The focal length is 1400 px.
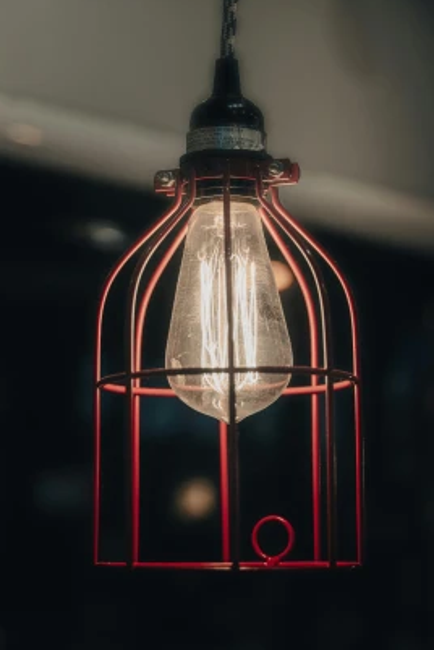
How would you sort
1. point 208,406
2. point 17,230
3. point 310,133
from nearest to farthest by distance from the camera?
point 208,406
point 17,230
point 310,133

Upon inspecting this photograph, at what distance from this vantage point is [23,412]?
89.2 inches

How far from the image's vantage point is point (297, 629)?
2.69 m

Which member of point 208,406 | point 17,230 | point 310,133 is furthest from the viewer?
point 310,133

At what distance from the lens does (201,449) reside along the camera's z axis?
99.0 inches

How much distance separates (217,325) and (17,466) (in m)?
1.13

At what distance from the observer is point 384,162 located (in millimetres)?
2933

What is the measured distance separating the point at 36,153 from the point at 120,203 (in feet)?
0.67

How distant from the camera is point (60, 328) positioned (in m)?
2.32

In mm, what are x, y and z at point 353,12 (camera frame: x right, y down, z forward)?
(286, -652, 2889)

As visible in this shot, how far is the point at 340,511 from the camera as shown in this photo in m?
2.83

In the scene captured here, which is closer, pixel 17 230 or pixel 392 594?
pixel 17 230

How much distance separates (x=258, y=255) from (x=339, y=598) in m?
1.70

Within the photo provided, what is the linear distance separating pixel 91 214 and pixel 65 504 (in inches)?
19.1

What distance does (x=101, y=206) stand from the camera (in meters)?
2.37

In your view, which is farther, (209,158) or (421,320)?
(421,320)

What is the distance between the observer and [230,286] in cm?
110

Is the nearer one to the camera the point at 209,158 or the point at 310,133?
the point at 209,158

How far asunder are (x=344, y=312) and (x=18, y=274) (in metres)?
0.71

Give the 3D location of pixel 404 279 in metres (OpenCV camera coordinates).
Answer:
(0.40, -0.10, 2.98)

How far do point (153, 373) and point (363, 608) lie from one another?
1.80 metres

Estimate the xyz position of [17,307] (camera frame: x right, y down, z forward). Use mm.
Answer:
(-324, -29, 2262)

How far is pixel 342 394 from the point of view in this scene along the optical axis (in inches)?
109
